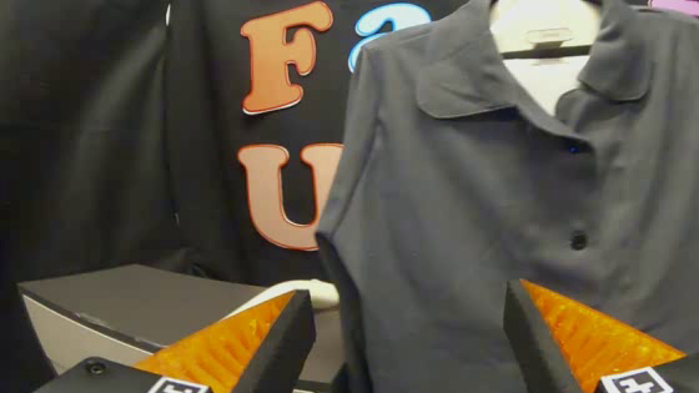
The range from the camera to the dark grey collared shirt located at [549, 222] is 31.8 centimetres.
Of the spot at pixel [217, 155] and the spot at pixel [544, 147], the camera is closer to the spot at pixel [544, 147].
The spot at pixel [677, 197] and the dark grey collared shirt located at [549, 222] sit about 12.7 centimetres from each other.
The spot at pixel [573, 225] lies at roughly 31.1 centimetres from the camera.
